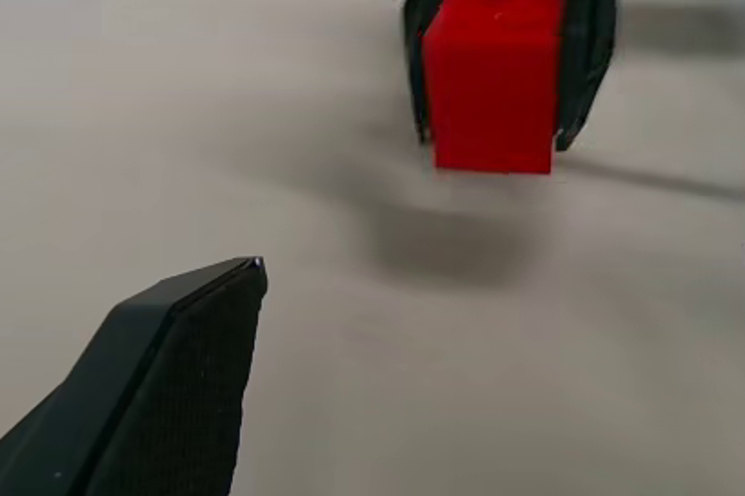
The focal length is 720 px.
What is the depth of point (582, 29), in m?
0.197
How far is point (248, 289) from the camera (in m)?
0.096
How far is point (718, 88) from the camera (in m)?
0.297
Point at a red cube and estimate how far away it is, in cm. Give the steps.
Pixel: (491, 75)
Edge pixels: (425, 69), (556, 78)
Size in pixels = sqrt((556 - 425)^2 + (78 - 69)^2) = 131 px
Physical size ≈ 3.4 cm
Depth = focal length * physical size / size in pixels = 720 * 3.4 / 131 = 18.7 cm
